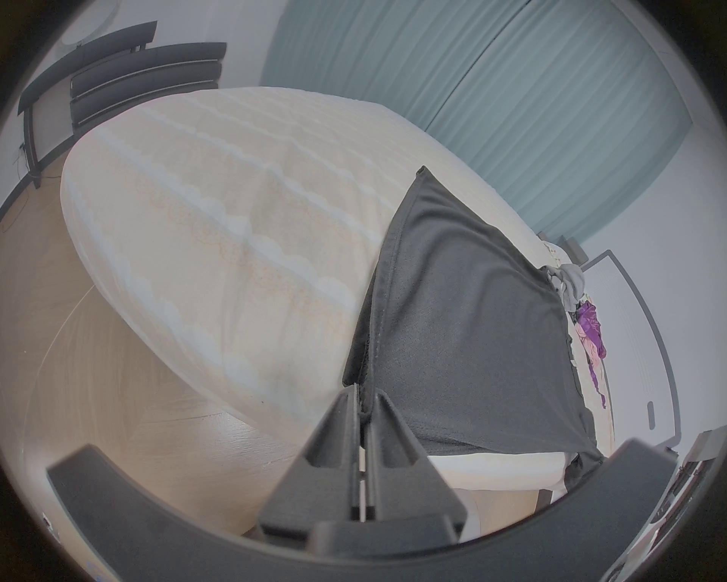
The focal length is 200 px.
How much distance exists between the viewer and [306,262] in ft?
0.45

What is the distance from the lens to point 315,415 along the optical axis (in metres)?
0.10

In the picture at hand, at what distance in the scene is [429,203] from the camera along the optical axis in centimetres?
26.8

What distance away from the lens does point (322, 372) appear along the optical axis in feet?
0.36

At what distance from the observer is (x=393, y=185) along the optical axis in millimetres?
266

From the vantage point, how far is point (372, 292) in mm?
147

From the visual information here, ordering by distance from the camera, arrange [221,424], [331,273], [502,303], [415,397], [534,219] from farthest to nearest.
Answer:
1. [534,219]
2. [221,424]
3. [502,303]
4. [331,273]
5. [415,397]

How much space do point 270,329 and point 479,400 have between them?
174 mm

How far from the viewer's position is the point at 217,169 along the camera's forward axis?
0.14 meters

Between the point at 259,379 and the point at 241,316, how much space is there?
0.04 m

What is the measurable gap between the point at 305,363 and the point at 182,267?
0.10 meters

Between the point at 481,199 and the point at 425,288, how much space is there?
0.59m

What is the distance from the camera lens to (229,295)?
0.339ft

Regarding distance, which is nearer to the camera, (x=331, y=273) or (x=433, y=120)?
(x=331, y=273)

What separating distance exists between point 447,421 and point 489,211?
2.042 ft

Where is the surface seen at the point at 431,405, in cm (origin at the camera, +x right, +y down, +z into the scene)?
(4.8, 8.0, 12.1)

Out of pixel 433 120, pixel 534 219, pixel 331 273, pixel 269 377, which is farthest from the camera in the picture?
pixel 534 219

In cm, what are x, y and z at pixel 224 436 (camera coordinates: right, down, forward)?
(-31.6, 33.4, 32.6)

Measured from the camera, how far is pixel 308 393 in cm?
10.2

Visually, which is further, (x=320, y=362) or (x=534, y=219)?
(x=534, y=219)

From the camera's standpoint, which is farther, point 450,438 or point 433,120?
point 433,120

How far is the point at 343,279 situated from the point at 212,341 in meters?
0.10

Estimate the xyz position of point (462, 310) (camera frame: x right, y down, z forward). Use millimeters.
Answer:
(100, 20, 185)
